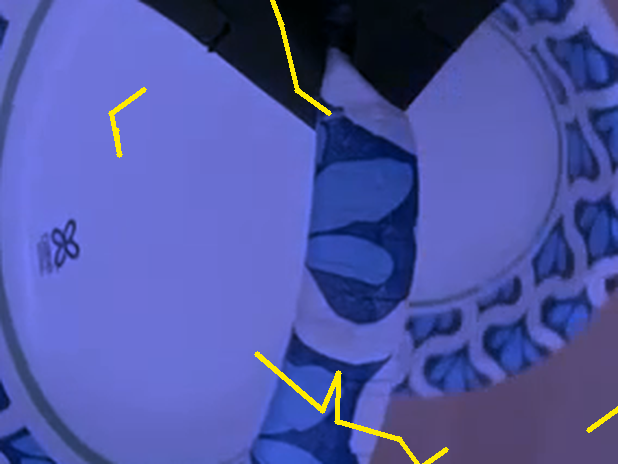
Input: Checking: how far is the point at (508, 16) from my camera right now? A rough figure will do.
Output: 235 millimeters
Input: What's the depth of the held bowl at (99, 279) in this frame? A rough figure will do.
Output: 175 millimeters
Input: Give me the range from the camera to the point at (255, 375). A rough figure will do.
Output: 148 millimeters
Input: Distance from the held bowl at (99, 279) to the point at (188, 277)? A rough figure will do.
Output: 27 millimeters
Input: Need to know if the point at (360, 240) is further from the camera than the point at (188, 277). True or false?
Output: false
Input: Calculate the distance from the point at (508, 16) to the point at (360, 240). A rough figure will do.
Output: 182 millimeters
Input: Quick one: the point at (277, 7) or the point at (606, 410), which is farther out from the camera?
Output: the point at (606, 410)
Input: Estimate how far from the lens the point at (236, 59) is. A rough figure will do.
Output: 80 millimeters
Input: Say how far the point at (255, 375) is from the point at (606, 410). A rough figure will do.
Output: 233 millimeters
